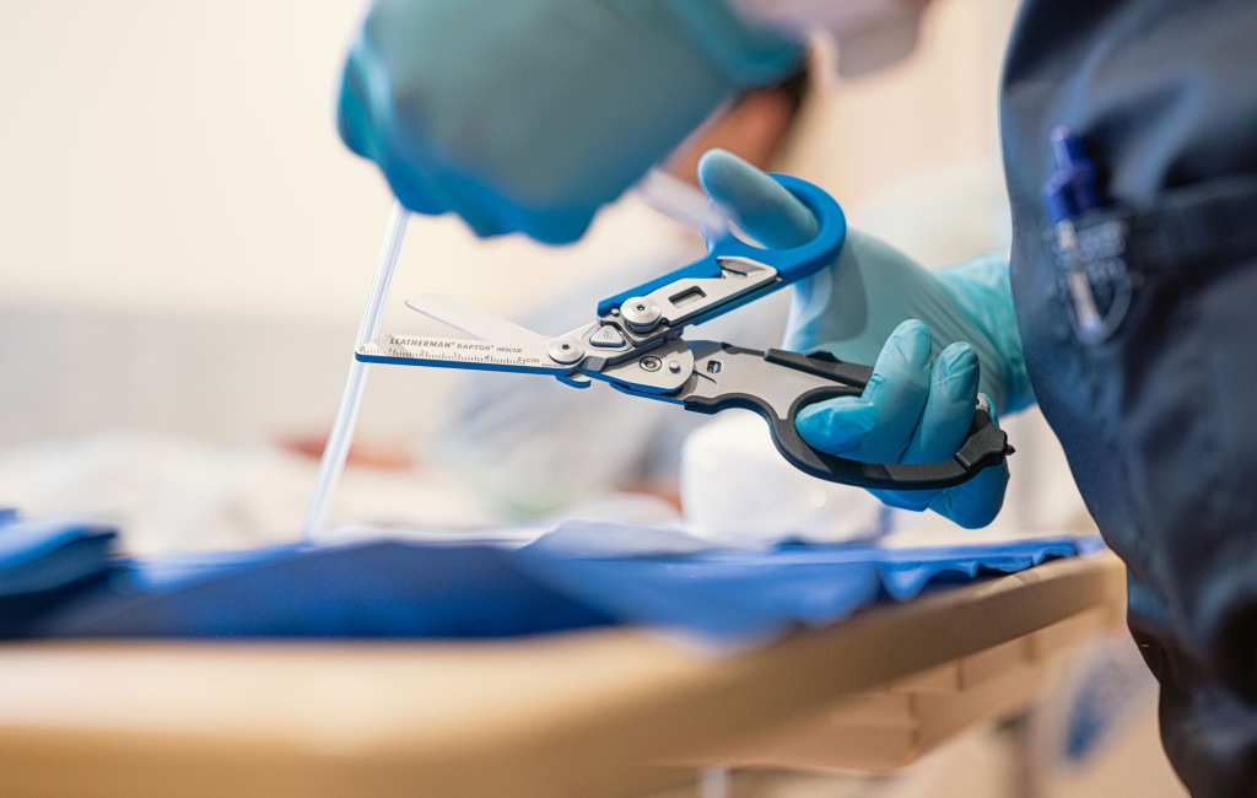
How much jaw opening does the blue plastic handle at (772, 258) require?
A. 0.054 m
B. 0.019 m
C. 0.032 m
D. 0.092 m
C
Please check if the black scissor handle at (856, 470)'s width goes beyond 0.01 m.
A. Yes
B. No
A
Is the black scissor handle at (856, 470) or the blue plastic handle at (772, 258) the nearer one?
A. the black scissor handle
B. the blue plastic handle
A
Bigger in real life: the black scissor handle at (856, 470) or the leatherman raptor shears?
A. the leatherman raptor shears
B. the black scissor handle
A
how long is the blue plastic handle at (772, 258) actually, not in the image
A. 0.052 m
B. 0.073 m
B
